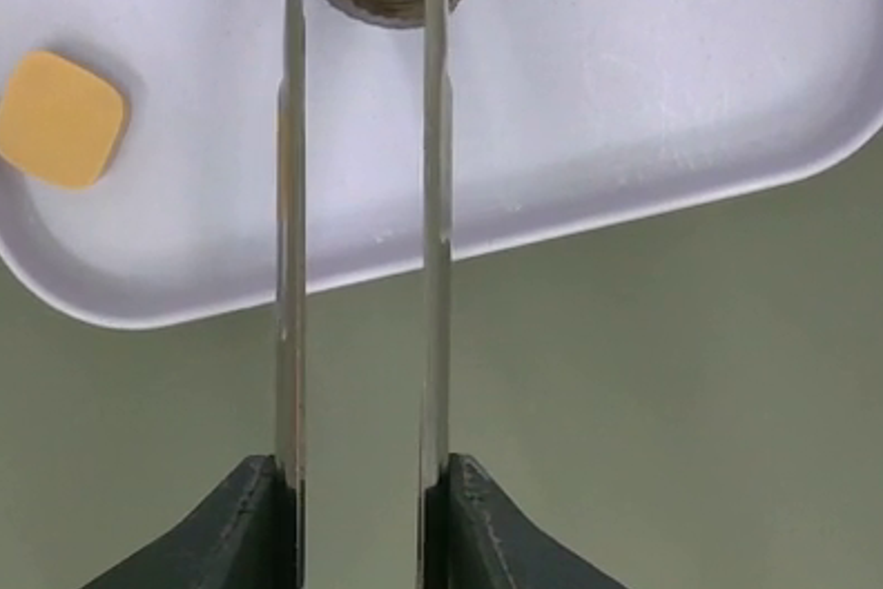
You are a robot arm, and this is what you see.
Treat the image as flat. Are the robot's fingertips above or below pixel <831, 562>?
above
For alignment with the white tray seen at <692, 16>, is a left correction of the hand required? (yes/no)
no
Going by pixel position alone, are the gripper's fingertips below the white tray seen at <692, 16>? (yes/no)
yes
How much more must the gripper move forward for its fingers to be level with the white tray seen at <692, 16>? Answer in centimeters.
11.1
